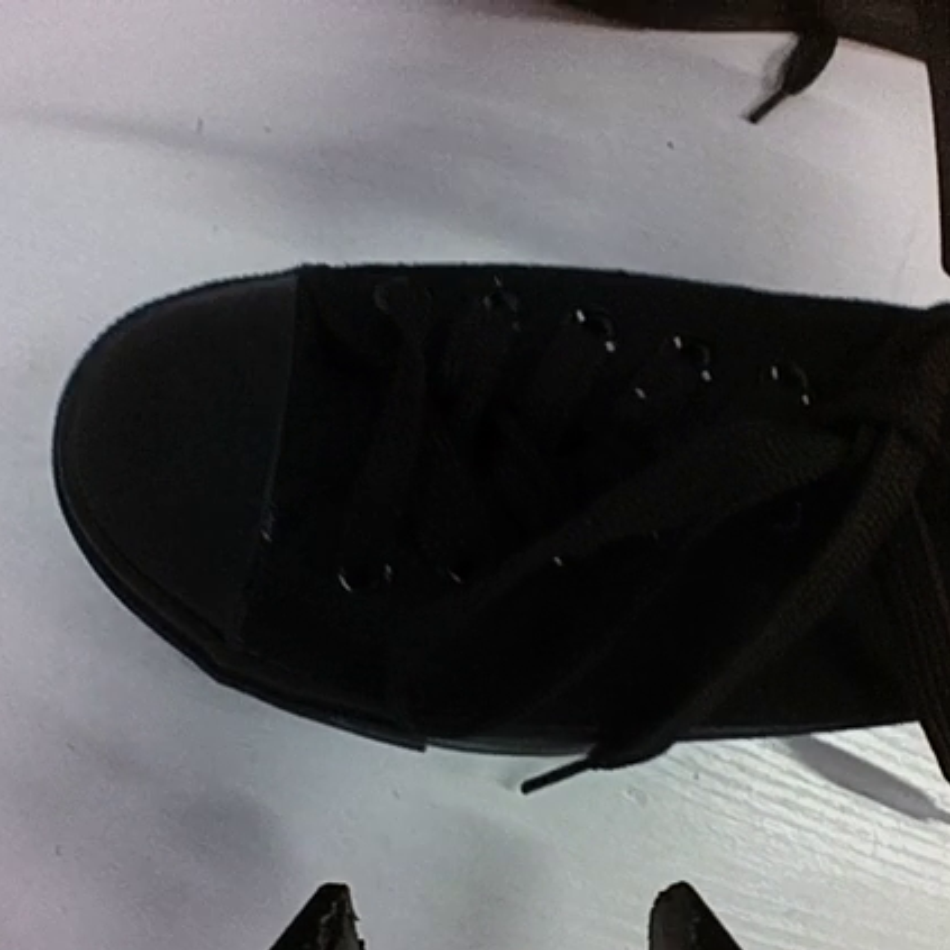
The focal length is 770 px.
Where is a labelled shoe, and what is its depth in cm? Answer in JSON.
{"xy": [600, 517], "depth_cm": 10.3}
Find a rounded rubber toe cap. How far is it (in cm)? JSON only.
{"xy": [169, 416], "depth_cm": 12.4}
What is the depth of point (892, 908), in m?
0.135
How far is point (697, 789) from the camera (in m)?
0.143
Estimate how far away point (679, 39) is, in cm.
20.3
